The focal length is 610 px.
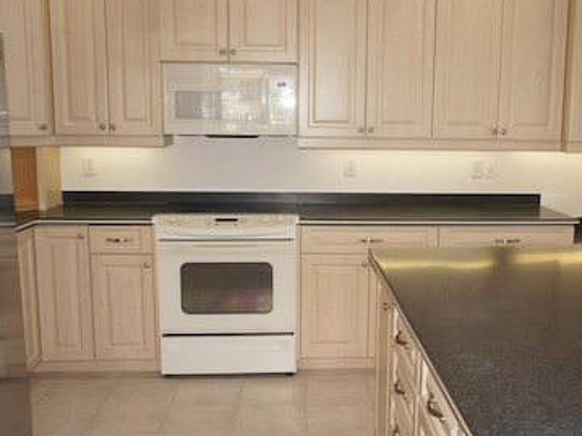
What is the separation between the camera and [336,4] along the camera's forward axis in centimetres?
350

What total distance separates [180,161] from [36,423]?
1726 mm

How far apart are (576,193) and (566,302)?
2487mm

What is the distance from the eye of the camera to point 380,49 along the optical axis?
11.6 ft

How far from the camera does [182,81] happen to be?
3.53 m

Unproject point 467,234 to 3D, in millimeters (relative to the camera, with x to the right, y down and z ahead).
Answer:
(1012, 93, 3426)

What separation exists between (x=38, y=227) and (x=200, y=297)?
3.10 feet

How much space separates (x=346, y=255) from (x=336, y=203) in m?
0.60

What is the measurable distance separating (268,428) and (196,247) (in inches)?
41.6

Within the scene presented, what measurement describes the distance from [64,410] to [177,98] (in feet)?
5.79

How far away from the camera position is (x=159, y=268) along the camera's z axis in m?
3.46

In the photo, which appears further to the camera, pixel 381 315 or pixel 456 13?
pixel 456 13

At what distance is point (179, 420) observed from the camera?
3.06 metres

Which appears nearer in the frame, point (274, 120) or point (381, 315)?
point (381, 315)

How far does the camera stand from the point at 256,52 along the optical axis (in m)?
3.51

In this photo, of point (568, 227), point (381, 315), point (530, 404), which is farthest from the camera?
point (568, 227)

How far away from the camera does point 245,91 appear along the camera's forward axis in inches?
139

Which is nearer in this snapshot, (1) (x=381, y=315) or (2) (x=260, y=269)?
(1) (x=381, y=315)

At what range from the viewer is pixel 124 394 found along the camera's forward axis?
11.1 feet

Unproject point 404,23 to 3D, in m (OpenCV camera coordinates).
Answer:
(0.66, -1.12, 3.51)

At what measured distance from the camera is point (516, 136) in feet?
11.8

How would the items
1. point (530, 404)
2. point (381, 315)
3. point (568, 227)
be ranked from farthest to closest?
point (568, 227), point (381, 315), point (530, 404)

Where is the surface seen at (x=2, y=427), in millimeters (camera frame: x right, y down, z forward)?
(-1100, 805, 2457)
